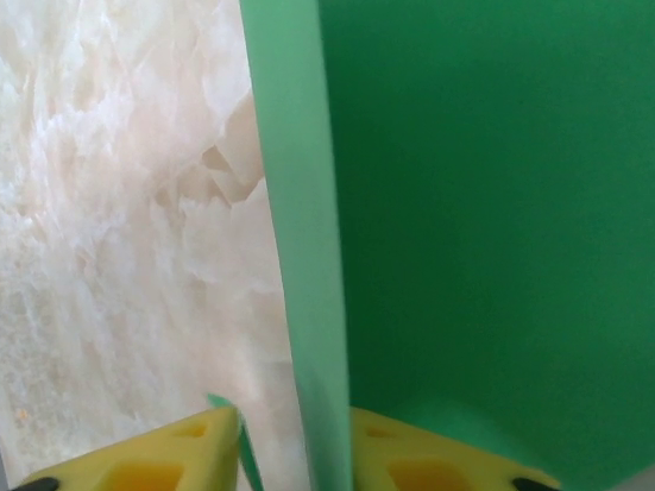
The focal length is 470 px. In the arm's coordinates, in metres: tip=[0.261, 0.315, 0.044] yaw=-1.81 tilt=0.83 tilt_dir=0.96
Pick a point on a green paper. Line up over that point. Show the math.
Green paper: at (264, 6)
Where the gripper would land: (380, 377)
Error right in the image ≈ -0.032 m
Error up in the image ≈ 0.091 m
Image right, in the arm's axes = (cos(yaw), sin(yaw)) = (cos(-1.81), sin(-1.81)) = (-0.237, -0.972)
Image up, in the arm's axes = (-sin(yaw), cos(yaw)) = (0.972, -0.237)
Move = error right × image right + error up × image up = -0.032 × (-0.237, -0.972) + 0.091 × (0.972, -0.237) = (0.096, 0.010) m
New position = tip + move = (0.261, 0.315) + (0.096, 0.010) = (0.357, 0.325) m
Length of the move = √(0.096² + 0.010²) = 0.097 m
Lined up already (within 0.02 m)? 0.097 ≥ 0.02, so no
